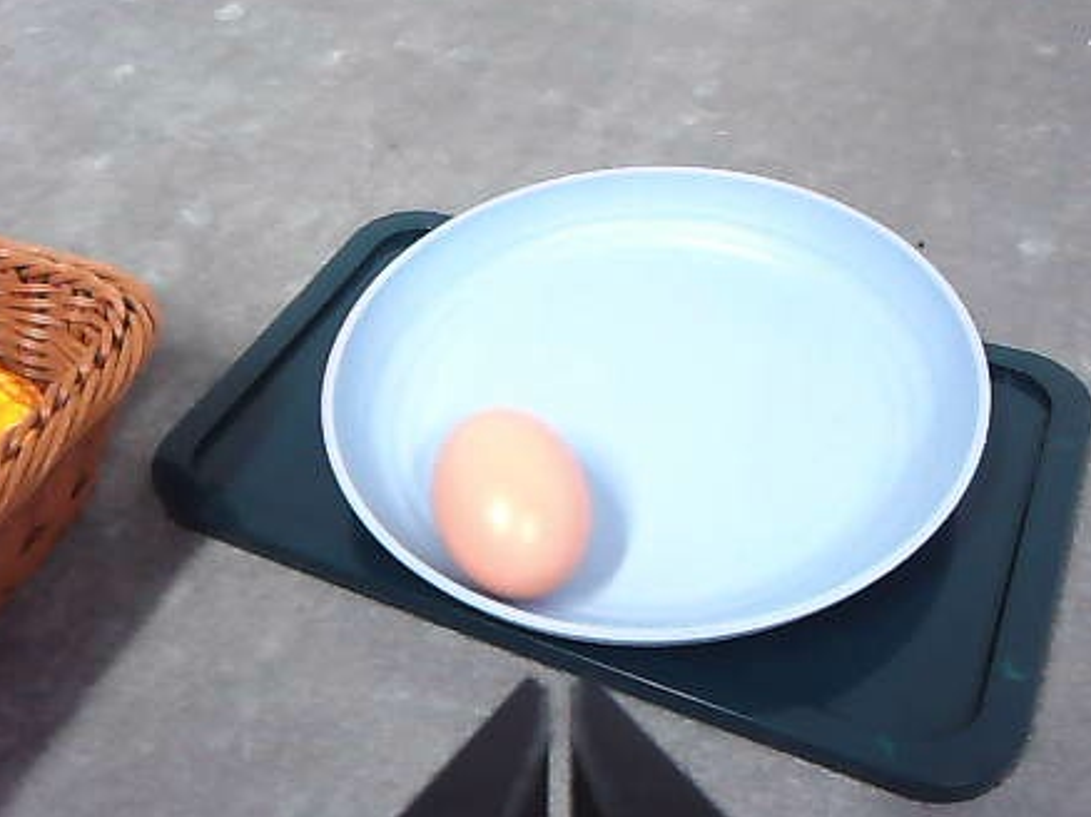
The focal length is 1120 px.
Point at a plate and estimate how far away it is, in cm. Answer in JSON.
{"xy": [758, 369], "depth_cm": 36.5}
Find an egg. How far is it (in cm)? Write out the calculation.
Location: (514, 506)
Edges: (511, 409), (511, 599)
Span in the image = 599 - 409 = 190 px
True span: about 5.2 cm
Distance = focal length * true span / span in the image = 1120 * 5.2 / 190 = 30.7 cm
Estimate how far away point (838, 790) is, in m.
0.278
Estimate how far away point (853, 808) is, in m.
0.275
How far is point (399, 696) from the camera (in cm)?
30.3
